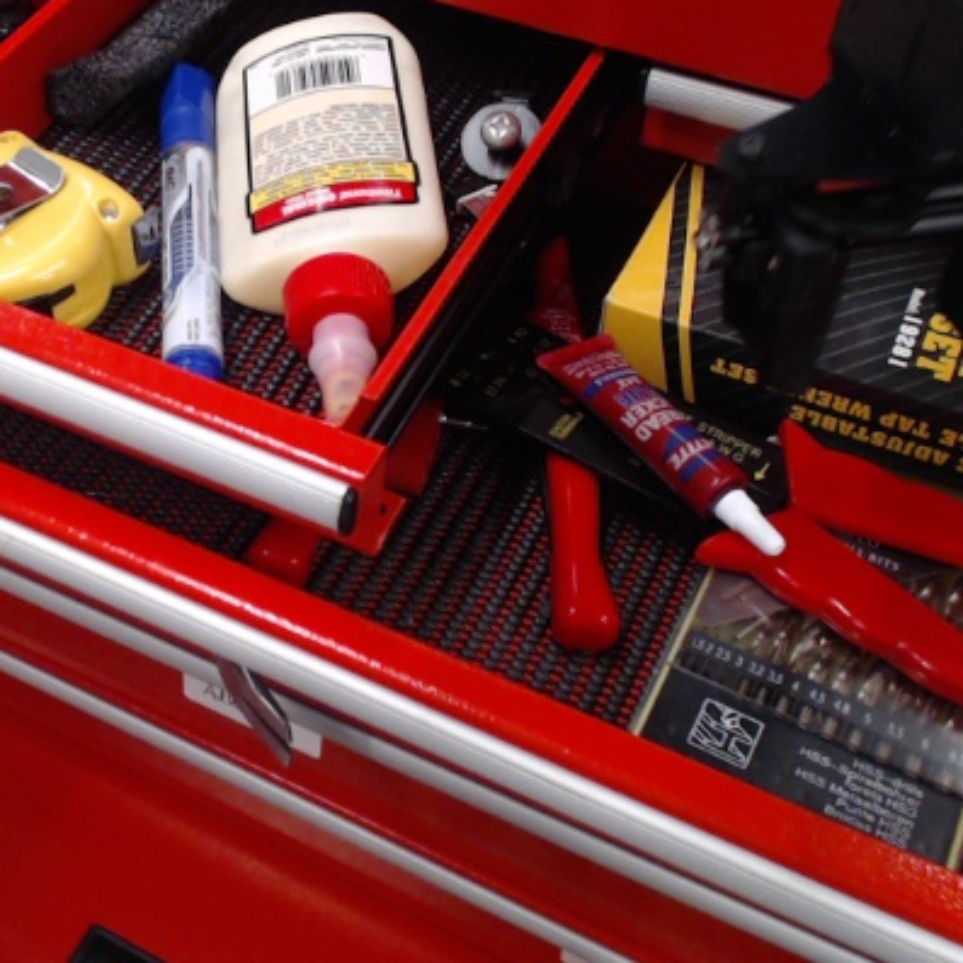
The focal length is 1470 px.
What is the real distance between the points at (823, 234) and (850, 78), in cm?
3.6
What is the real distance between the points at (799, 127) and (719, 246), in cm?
2.8
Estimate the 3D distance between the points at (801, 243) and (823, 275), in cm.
1.0
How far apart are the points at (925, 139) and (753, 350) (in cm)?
7.0
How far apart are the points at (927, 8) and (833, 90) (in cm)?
2.9
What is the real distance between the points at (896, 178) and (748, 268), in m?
0.037
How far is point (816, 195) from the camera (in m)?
0.300
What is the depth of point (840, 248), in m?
0.300
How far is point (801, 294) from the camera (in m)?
0.306
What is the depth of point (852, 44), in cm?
30.7
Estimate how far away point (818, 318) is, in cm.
31.3
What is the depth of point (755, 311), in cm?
33.7
